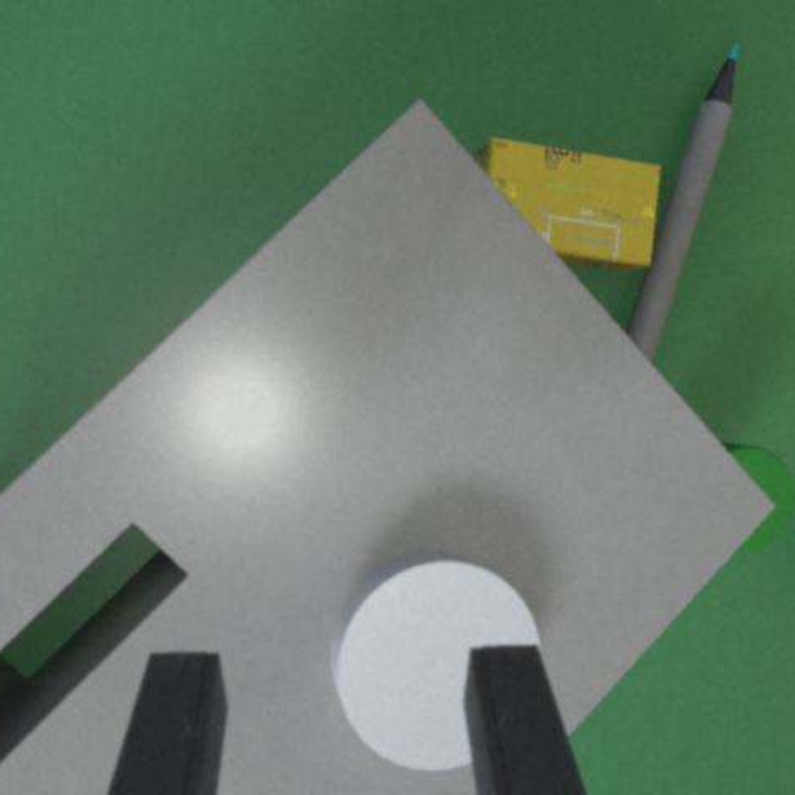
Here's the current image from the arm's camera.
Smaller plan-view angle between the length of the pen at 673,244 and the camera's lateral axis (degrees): 71
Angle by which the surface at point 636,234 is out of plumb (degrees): 90
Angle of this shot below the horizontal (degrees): 77
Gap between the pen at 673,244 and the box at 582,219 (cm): 0.5
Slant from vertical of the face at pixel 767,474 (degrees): 90
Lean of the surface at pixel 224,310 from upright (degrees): 90
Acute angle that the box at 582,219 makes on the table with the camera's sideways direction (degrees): 6
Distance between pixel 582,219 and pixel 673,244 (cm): 3.4
